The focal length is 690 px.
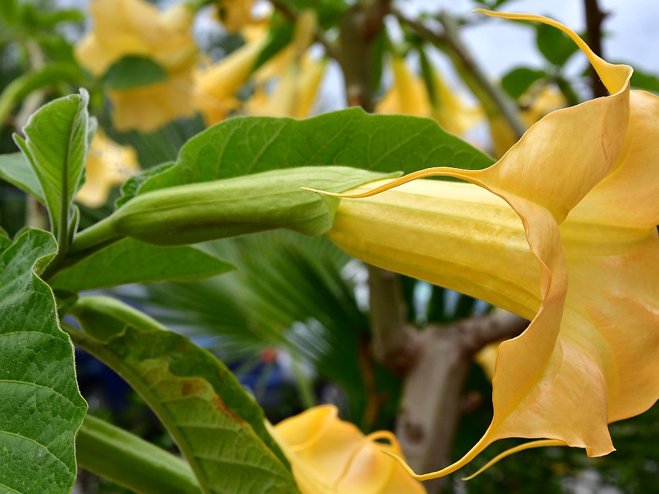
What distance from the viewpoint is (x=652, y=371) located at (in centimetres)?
30

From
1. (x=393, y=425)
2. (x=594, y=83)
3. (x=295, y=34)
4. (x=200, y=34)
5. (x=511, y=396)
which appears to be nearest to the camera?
(x=511, y=396)

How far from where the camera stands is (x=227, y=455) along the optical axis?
35 centimetres

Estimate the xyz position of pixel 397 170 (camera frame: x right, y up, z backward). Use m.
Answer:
(0.04, 0.04, -0.37)

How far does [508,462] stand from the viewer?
1.69 metres

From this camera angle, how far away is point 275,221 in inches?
12.2

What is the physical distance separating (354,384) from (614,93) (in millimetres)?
1323

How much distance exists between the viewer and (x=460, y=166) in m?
0.37

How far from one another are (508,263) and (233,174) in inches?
5.7

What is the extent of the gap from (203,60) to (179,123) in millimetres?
852

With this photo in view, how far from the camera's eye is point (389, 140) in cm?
37

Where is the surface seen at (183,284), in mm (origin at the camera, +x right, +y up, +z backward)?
(-383, -100, -1800)

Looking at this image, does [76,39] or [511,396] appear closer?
[511,396]

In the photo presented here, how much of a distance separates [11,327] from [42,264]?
3 centimetres

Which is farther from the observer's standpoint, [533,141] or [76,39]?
[76,39]

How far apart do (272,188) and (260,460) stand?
14 centimetres

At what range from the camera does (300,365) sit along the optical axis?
2.04 meters

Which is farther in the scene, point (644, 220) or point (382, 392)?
point (382, 392)

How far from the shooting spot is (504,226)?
302 millimetres

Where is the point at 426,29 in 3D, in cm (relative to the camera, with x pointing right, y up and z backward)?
(15, 34, -107)

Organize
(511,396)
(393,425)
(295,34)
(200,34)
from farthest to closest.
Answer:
(200,34), (393,425), (295,34), (511,396)

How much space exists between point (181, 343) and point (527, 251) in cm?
18

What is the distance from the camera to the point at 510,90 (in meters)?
1.28
